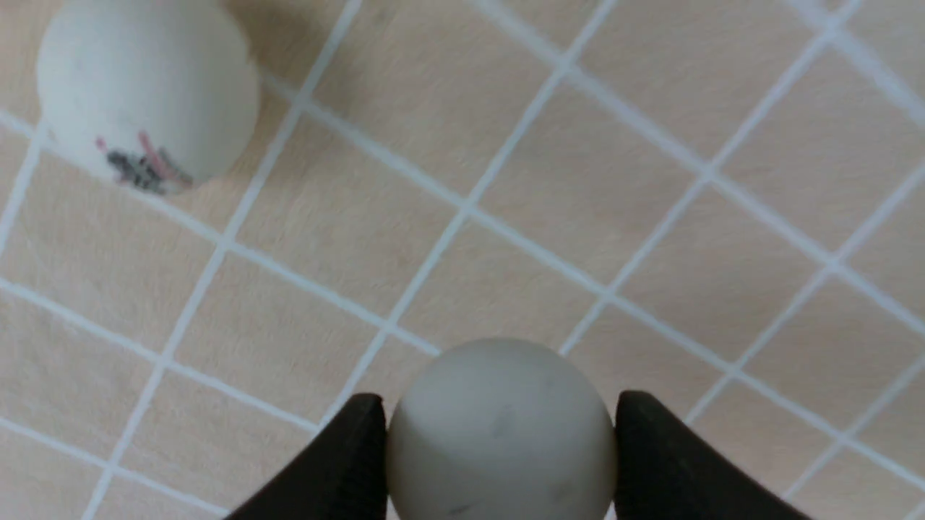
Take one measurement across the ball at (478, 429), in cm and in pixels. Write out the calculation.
Actual span ≈ 3.8 cm
Opposite edges: (389, 429), (612, 429)
Span in pixels = 612 - 389 = 223 px
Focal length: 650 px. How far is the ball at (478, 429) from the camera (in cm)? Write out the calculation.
Depth = focal length × actual span / span in pixels = 650 × 3.8 / 223 = 11.1 cm
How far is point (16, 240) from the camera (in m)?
0.171
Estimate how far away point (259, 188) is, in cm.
16.9
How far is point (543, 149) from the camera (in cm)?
17.0
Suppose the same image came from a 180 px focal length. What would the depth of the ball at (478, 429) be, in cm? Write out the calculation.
Depth = focal length × actual span / span in pixels = 180 × 3.8 / 223 = 3.1 cm
